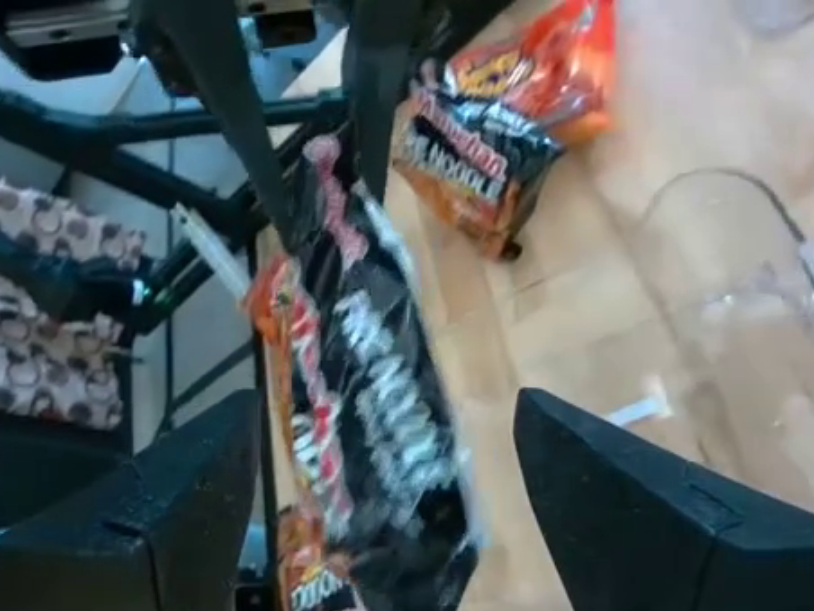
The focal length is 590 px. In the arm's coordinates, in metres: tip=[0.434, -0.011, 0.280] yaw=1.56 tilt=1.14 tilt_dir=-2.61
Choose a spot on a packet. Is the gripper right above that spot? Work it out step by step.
Packet: pixel (496, 114)
Going straight down, the gripper lands at: (808, 566)
Gap right in the picture: about -0.055 m
Gap up in the picture: about 0.265 m
Picture right, in the arm's axes = (cos(yaw), sin(yaw)) = (cos(1.56), sin(1.56)) = (0.011, 1.000)
Picture up, in the arm's axes = (-sin(yaw), cos(yaw)) = (-1.000, 0.011)
Move = gap right * picture right + gap up * picture up = -0.055 * (0.011, 1.000) + 0.265 * (-1.000, 0.011) = (-0.266, -0.052) m
Goal = tip + move = (0.434, -0.011) + (-0.266, -0.052) = (0.168, -0.063) m
Distance to move = sqrt((-0.266)^2 + (-0.052)^2) = 0.271 m
Lined up (within 0.02 m)? 0.271 >= 0.02, so no
